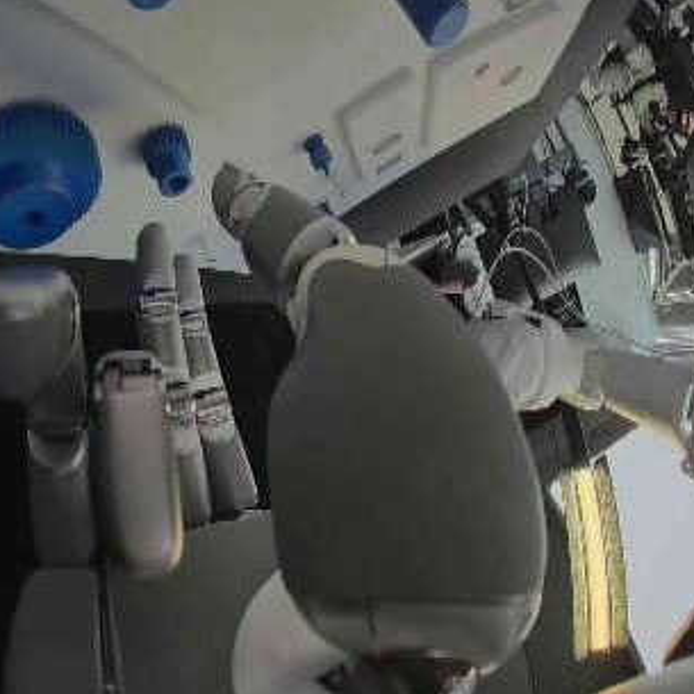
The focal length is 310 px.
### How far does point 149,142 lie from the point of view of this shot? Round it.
Depth: 10 cm.

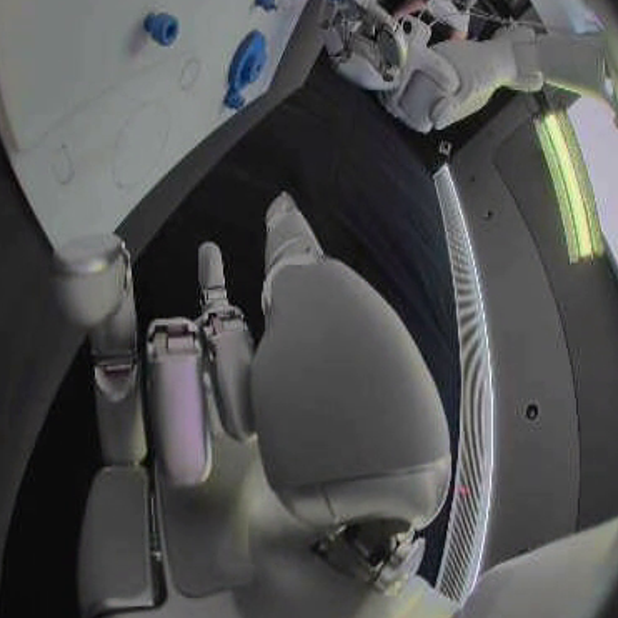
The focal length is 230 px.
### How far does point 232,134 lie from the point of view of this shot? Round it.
Depth: 33 cm.

